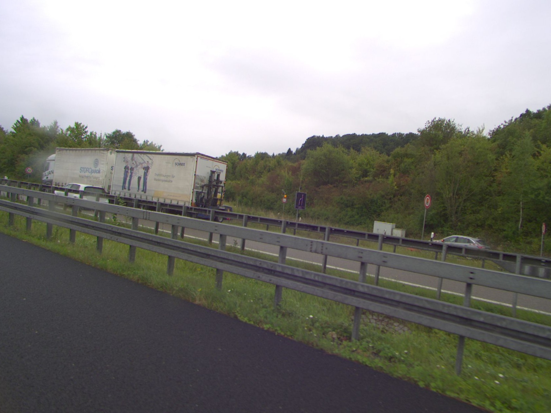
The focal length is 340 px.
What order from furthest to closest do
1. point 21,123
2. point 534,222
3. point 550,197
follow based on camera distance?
point 21,123, point 534,222, point 550,197

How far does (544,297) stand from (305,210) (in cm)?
4989

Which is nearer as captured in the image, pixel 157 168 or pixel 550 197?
pixel 157 168

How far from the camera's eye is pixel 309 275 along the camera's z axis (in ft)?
27.0

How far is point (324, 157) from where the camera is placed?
5809 cm

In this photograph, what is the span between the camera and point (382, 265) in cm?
428

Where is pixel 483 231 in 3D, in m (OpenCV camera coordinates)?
(19.55, 2.21, 30.80)

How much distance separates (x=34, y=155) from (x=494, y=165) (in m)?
61.6

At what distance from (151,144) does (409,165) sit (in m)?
34.8

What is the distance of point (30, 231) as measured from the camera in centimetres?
1073

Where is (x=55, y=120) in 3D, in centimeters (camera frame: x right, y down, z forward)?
(-3669, -1374, 5949)

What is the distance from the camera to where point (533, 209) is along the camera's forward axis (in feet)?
95.2

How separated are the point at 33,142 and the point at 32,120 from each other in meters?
16.5

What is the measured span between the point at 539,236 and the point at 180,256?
3223 cm

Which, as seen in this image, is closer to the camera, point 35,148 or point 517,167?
point 517,167

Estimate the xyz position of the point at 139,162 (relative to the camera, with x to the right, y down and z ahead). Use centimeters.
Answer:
(-877, -272, 2274)

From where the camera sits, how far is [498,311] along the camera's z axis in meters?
6.04

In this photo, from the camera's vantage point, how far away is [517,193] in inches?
1121

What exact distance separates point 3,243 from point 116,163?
695 inches

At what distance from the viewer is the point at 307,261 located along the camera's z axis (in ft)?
31.7

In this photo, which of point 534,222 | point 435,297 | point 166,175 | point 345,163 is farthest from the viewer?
point 345,163

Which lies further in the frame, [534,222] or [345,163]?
[345,163]

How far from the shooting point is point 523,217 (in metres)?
28.8
